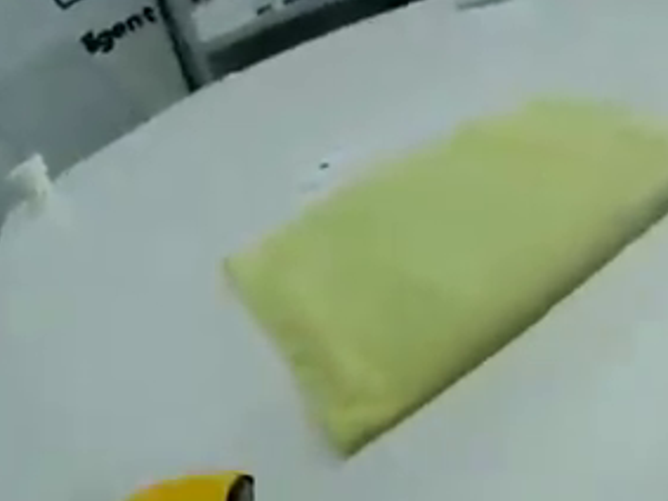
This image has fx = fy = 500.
Q: What's the range from the camera to point (532, 159) in meters? A rough figure will do. Leave out the unit.
A: 0.39
Q: Which object has the greater depth, point (260, 128) or point (164, 64)?
A: point (164, 64)
Q: i need the depth for point (303, 34)
(Unit: meters) A rough figure will do. Leave out the unit.
A: 2.53
